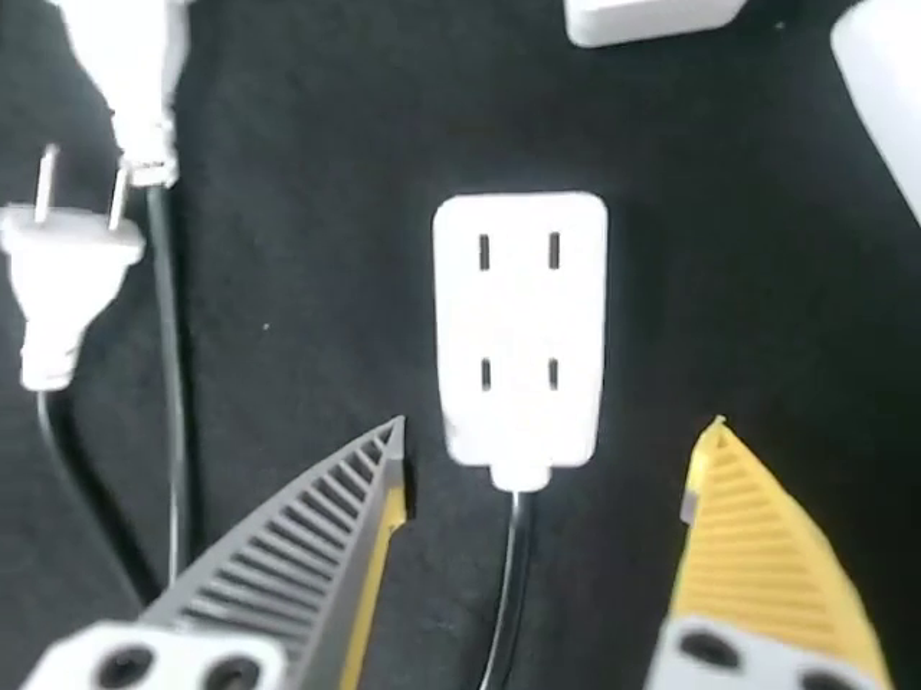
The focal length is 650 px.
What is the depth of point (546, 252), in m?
0.11
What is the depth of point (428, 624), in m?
0.15
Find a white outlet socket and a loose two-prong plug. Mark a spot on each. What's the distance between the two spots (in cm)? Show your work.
White outlet socket: pixel (518, 331), depth: about 11.6 cm
Loose two-prong plug: pixel (58, 281), depth: about 13.1 cm
Gap in the image plane: about 9.0 cm
Depth gap = 13.1 - 11.6 = 1.5 cm
Distance = sqrt(gap in the image plane^2 + depth gap^2) = sqrt(9.0^2 + 1.5^2) = 9.1 cm
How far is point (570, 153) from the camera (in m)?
0.13
